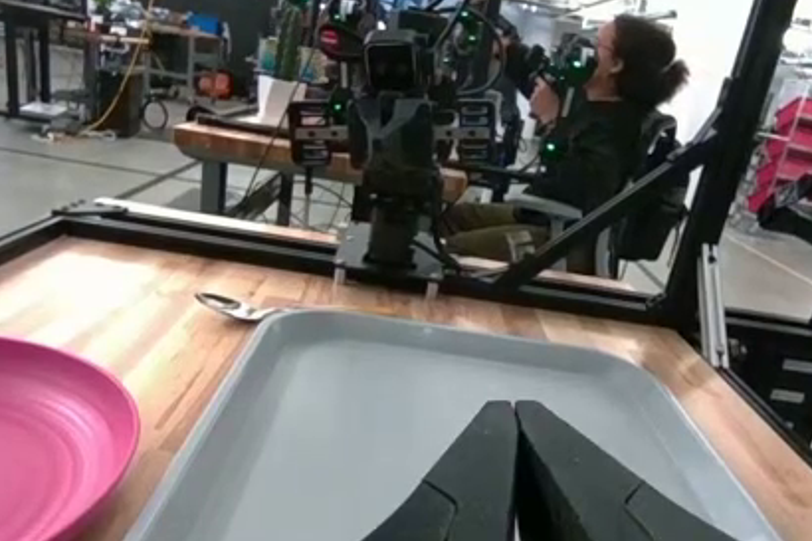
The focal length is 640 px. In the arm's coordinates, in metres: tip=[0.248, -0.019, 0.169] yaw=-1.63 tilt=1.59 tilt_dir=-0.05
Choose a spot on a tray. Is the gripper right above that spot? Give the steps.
Tray: pixel (347, 401)
Going straight down, the gripper lands: below the image
Gap right in the image ~ -0.069 m
Gap up in the image ~ 0.346 m
Image right, in the arm's axes = (cos(yaw), sin(yaw)) = (cos(-1.63), sin(-1.63)) = (-0.059, -0.998)
Image up, in the arm's axes = (-sin(yaw), cos(yaw)) = (0.998, -0.059)
Move = gap right * image right + gap up * image up = -0.069 * (-0.059, -0.998) + 0.346 * (0.998, -0.059) = (0.349, 0.048) m
New position = tip + move = (0.248, -0.019) + (0.349, 0.048) = (0.597, 0.029) m
Length of the move = sqrt(0.349**2 + 0.048**2) = 0.352 m
Lined up (within 0.02 m)? 0.352 >= 0.02, so no
